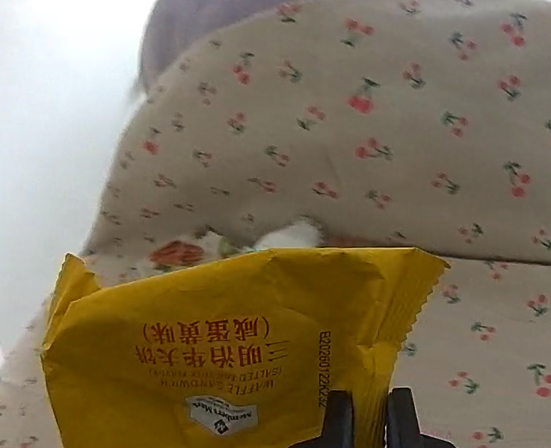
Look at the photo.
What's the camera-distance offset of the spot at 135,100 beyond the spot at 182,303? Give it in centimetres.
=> 119.5 centimetres.
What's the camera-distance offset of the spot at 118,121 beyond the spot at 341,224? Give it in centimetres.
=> 93.6 centimetres.
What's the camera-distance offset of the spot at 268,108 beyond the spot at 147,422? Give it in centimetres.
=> 13.2 centimetres.
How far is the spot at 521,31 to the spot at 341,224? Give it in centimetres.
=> 15.6 centimetres.
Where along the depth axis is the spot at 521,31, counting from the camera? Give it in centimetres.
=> 19.8 centimetres.
